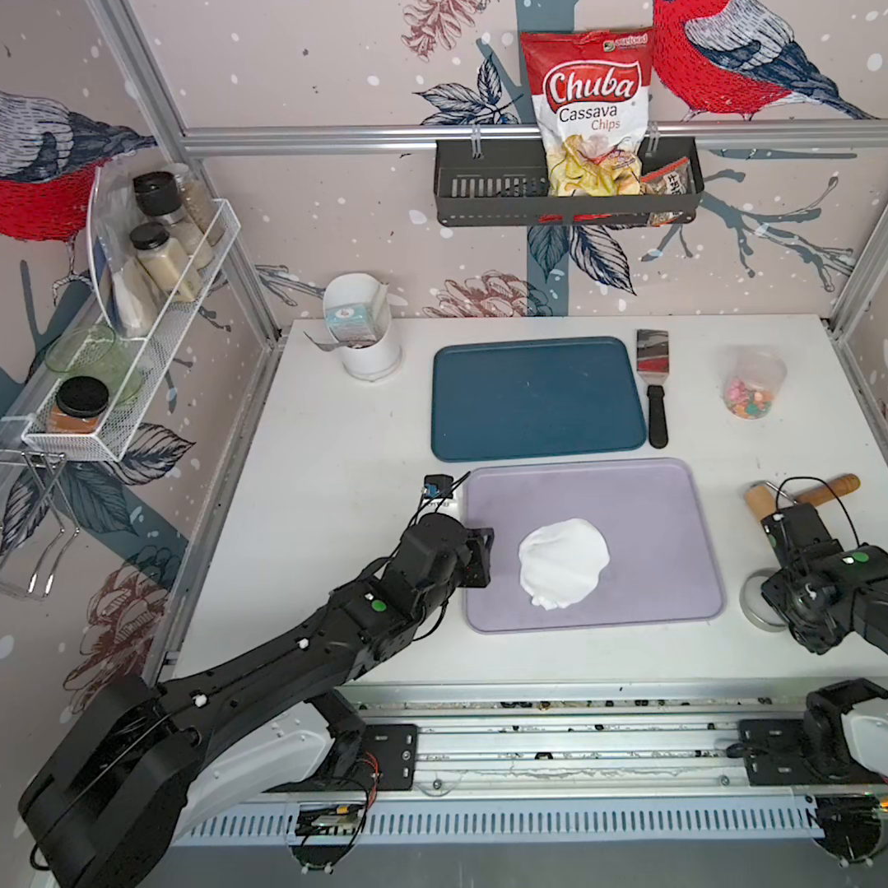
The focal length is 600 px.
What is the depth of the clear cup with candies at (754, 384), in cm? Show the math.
True span ≈ 12.5 cm
Endpoints: (741, 417), (766, 351)
Span in the image = √((766 - 741)² + (417 - 351)²) = 71 px
Distance from the camera = focal length · true span / span in the image = 600 · 12.5 / 71 = 105.6 cm
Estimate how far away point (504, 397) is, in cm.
110.8
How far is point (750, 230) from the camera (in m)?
1.139
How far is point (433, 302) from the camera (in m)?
1.237
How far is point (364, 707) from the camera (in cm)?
80.9
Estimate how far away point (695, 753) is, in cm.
75.7
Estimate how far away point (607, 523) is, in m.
0.946
